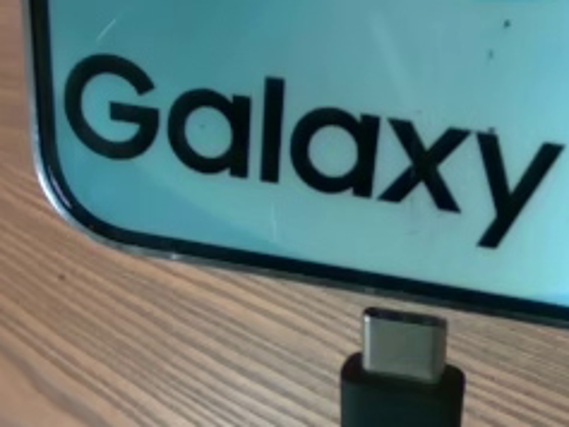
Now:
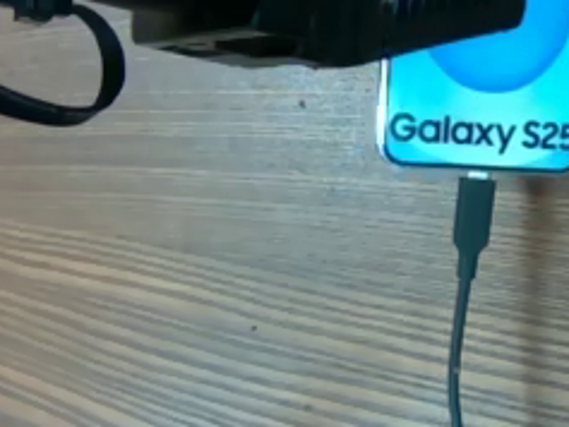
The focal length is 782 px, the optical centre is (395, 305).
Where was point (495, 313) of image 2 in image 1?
out of view
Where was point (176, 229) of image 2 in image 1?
hidden
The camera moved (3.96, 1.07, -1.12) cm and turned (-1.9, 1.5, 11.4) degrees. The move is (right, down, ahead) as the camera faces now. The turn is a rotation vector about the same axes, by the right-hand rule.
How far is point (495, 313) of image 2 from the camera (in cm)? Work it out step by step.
Match in image 1: out of view, so can't triangulate
Estimated depth ≈ 29.4 cm
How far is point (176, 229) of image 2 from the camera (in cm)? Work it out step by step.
Match in image 1: hidden, so can't triangulate
Estimated depth ≈ 36.1 cm
